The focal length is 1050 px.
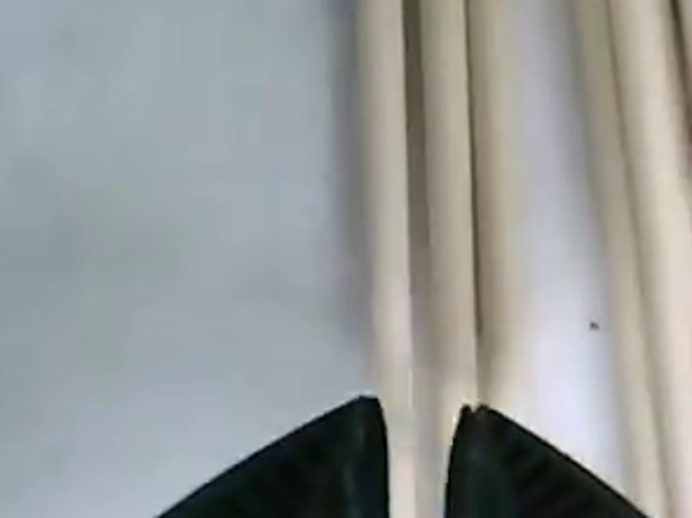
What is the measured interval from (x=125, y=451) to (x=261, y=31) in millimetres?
59

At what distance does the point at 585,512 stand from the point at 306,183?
0.06 metres

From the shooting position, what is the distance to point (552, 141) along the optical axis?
131 millimetres

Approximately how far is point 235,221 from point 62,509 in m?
0.05

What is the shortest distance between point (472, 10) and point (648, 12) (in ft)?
0.07

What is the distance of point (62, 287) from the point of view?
141 mm

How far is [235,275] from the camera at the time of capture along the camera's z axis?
0.14 m

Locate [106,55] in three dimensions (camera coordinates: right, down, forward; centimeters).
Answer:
(-3.0, -2.6, 13.5)

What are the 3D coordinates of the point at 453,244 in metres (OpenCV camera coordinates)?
(0.014, -0.002, 0.133)

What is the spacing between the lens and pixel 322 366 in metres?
0.14

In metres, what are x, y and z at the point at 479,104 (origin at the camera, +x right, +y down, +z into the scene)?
(0.017, -0.019, 0.130)

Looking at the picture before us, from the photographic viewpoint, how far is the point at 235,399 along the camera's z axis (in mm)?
143

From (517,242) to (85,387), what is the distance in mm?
60

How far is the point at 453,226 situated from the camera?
0.13 meters

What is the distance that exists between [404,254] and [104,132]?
41mm

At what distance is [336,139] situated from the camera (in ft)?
0.45

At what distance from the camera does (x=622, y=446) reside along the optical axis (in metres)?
0.14

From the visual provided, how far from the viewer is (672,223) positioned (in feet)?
0.42
